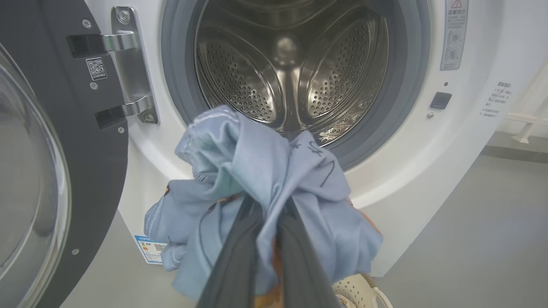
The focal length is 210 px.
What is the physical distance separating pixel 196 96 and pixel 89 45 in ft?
0.386

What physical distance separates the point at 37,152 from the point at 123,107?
0.095 m

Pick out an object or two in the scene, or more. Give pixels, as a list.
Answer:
- cloth (265, 183)

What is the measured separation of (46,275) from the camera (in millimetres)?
186

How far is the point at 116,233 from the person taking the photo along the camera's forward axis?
1.775 feet

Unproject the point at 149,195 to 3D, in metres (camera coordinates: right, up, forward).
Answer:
(-0.205, -0.075, 0.346)

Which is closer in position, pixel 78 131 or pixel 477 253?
pixel 78 131

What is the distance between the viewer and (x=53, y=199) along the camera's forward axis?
18.3 centimetres

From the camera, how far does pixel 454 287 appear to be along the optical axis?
517mm

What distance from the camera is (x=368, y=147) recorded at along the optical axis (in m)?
0.313

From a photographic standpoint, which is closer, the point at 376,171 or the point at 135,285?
the point at 376,171

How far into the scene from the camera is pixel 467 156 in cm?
30.6

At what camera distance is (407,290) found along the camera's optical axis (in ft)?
1.647

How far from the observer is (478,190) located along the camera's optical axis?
0.884 metres

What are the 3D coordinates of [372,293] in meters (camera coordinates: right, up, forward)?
(0.178, -0.258, 0.374)

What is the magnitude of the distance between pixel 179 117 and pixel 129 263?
423 mm

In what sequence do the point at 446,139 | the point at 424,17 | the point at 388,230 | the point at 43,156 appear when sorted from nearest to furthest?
the point at 43,156 → the point at 424,17 → the point at 446,139 → the point at 388,230

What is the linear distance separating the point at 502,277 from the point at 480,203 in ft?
1.150
